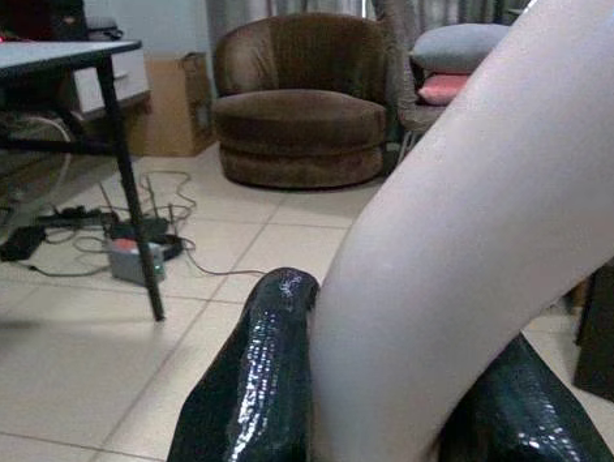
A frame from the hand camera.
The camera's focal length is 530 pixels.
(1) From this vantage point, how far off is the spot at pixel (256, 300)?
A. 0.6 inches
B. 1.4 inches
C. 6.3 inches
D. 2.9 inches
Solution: D
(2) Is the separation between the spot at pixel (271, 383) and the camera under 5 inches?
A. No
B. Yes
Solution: B
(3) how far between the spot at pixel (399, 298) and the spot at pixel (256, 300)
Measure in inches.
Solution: 0.9 inches
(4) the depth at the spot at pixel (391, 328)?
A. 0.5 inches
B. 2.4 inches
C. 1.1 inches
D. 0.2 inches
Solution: B
